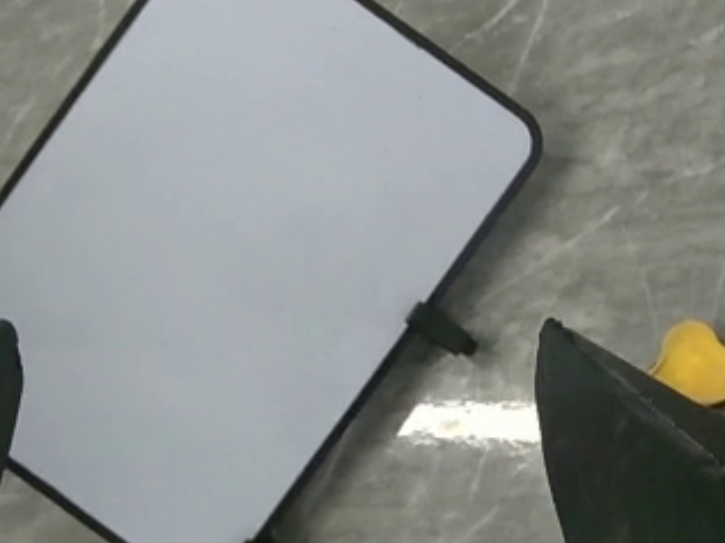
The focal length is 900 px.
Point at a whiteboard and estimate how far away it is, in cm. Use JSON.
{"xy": [269, 170], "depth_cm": 45.1}
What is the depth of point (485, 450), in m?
0.43
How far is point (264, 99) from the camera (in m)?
0.45
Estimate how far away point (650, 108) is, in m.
0.45
